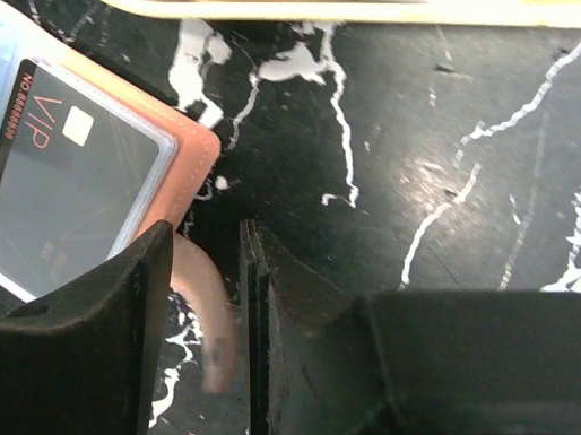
Would tapping the tan tray located at <546, 10> from the right move it closer to the middle of the image?
Yes.
Moving sideways at a steady speed, the tan tray located at <546, 10> would exit the picture quickest by heading which way, right or left?
Right.
